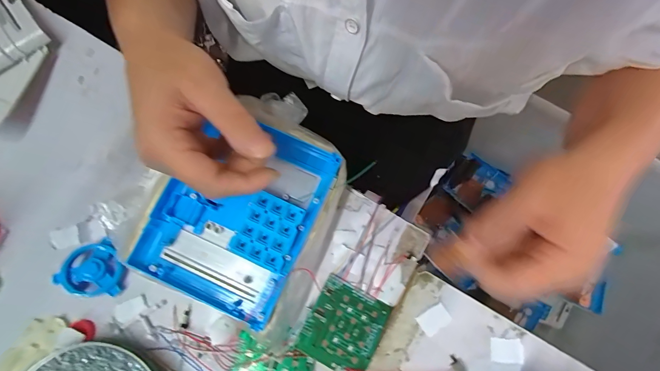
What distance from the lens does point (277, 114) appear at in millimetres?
335

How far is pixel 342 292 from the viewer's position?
32.0 cm

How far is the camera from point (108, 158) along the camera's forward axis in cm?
34.4

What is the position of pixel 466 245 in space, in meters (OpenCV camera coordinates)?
(0.090, 0.040, 0.219)

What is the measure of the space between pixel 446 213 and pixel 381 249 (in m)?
0.637

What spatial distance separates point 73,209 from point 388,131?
0.366 m

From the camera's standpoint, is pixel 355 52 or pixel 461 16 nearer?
pixel 461 16

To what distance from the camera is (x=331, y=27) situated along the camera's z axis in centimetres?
25.0

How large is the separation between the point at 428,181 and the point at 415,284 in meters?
0.175

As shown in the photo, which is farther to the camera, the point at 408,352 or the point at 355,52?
the point at 408,352

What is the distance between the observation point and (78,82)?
362mm

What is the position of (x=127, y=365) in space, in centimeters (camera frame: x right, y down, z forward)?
(-18.5, 16.4, 30.3)

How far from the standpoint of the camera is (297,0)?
239 mm

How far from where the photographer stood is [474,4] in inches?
8.21

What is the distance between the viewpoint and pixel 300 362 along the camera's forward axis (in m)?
0.304

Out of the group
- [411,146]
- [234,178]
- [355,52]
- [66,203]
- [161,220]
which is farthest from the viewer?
[411,146]

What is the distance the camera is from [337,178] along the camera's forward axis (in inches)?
11.96

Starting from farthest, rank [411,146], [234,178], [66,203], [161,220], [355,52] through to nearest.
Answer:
[411,146] → [66,203] → [161,220] → [355,52] → [234,178]

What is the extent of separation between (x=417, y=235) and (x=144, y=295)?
273 millimetres

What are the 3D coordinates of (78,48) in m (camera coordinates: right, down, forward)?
(-0.282, -0.153, 0.372)

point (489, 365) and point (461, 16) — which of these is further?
point (489, 365)

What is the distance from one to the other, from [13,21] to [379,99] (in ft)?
1.300

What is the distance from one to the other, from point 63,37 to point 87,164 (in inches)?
6.07
